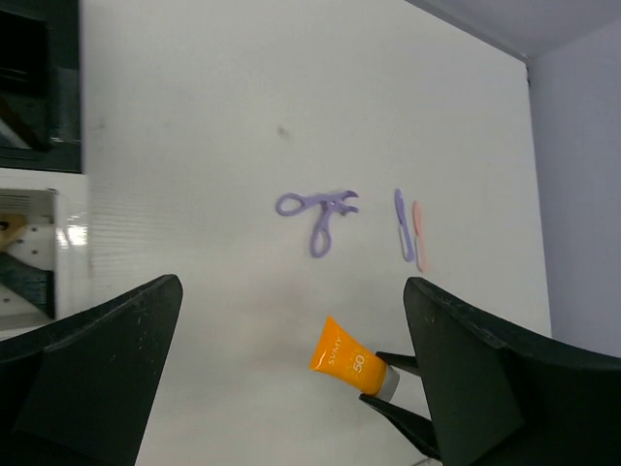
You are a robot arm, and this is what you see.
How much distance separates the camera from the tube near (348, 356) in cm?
30.8 cm
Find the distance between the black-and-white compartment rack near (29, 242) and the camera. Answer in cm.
28.2 cm
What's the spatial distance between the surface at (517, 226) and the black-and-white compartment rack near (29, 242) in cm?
75.5 cm
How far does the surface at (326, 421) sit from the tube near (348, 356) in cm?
18.0 cm
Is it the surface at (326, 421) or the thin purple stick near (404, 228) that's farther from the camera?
the thin purple stick near (404, 228)
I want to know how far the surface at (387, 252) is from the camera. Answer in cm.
52.2 cm
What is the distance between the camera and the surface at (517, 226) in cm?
72.2 cm
